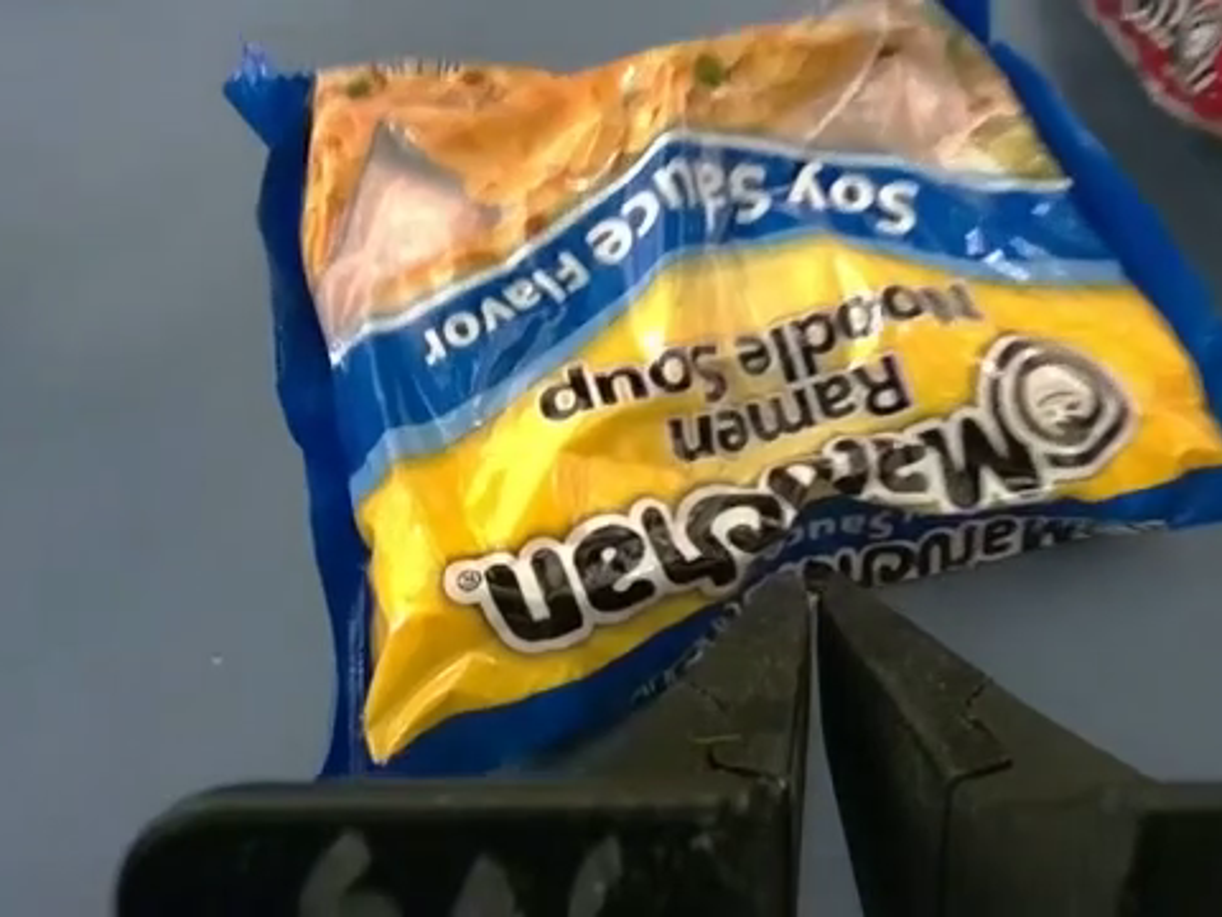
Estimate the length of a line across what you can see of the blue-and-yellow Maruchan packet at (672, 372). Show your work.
Actual span: about 13.1 cm
Edge pixels: (294, 428), (1206, 294)
Span in pixels = sqrt((1206 - 294)^2 + (428 - 294)^2) = 922 px
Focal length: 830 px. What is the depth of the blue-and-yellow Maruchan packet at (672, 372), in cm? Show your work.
Depth = focal length * actual span / span in pixels = 830 * 13.1 / 922 = 11.8 cm
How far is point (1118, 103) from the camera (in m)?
0.180
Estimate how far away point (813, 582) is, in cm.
10.6
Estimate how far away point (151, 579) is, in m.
0.120
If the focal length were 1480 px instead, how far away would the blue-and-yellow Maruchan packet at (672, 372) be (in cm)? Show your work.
Depth = focal length * actual span / span in pixels = 1480 * 13.1 / 922 = 21.0 cm
